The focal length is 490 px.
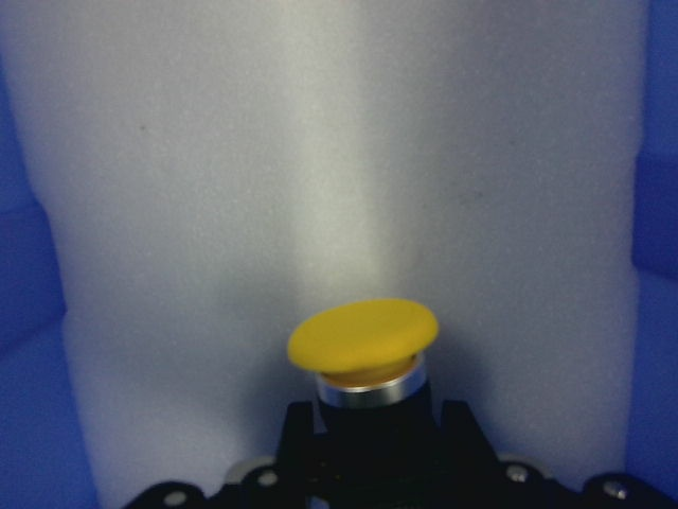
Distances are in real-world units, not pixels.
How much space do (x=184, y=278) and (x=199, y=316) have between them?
13 millimetres

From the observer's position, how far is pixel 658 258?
137 mm

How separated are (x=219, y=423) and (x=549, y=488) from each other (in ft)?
0.322

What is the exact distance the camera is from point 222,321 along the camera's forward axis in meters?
0.149

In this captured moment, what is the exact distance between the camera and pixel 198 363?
0.152 meters

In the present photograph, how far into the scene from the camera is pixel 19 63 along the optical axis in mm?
131

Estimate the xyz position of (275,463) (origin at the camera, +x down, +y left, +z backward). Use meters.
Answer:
(0.052, 0.017, -0.119)

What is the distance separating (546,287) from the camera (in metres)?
0.150

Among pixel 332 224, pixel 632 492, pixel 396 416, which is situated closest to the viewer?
pixel 632 492

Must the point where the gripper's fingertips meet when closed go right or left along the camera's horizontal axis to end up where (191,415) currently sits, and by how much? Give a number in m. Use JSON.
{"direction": "left", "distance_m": 0.060}

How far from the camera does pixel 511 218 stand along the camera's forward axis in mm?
145

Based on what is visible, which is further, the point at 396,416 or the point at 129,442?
the point at 129,442

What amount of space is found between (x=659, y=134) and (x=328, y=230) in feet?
0.312

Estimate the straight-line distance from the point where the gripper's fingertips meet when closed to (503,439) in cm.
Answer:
4.1

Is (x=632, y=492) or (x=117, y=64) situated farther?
(x=117, y=64)

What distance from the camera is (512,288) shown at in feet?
0.491

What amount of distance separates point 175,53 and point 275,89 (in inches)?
1.12

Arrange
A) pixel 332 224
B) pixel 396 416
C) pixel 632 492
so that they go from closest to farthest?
pixel 632 492 → pixel 396 416 → pixel 332 224

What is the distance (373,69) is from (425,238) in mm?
50

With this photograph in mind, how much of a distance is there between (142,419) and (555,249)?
139 millimetres

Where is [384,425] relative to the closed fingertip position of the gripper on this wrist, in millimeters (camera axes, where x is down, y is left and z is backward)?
(-17, 1, 38)

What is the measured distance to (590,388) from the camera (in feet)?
0.517

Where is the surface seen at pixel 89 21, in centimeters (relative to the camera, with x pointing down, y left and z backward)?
(-6.1, 6.8, -12.9)

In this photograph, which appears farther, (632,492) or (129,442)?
(129,442)

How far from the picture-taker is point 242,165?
0.456 ft

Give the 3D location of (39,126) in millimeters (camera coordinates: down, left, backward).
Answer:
(-34, 84, -135)
